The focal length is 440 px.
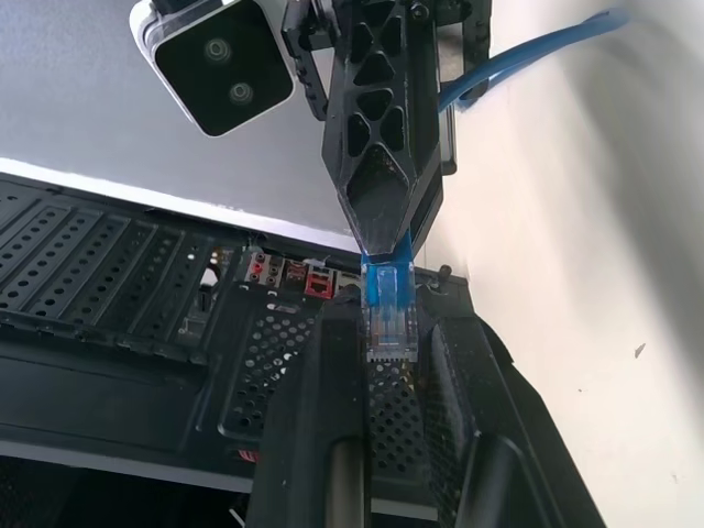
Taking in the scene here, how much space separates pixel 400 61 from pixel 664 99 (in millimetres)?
152

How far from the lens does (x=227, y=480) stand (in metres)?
0.21

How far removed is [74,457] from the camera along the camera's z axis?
0.21 meters

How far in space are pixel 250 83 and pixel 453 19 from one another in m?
0.08

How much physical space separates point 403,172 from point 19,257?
30.6 centimetres

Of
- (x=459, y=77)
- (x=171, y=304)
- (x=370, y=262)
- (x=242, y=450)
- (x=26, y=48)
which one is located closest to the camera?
(x=370, y=262)

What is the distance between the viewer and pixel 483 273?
34.1cm

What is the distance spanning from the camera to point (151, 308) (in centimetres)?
28.0

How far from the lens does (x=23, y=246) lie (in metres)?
0.29

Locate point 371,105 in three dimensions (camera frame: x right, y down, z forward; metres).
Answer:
(0.004, -0.037, 0.098)

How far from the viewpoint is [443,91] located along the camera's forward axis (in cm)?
12.7

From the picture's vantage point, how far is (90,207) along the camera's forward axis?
339 mm

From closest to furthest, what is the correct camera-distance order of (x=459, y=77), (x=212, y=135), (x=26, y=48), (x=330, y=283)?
(x=459, y=77) → (x=212, y=135) → (x=330, y=283) → (x=26, y=48)

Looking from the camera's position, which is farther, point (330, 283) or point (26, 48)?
point (26, 48)

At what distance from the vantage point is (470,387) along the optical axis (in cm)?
6.5

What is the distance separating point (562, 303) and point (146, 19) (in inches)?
8.75

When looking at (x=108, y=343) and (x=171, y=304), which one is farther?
(x=171, y=304)

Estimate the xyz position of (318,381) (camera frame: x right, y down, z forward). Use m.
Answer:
(-0.005, 0.017, 0.066)

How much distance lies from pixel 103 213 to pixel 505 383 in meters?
0.35

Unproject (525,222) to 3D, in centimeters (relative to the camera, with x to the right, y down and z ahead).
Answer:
(11.3, -2.9, 28.4)

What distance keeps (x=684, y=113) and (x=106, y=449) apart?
29.9 centimetres

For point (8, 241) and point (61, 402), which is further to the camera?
point (8, 241)

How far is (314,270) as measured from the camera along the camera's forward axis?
332 millimetres
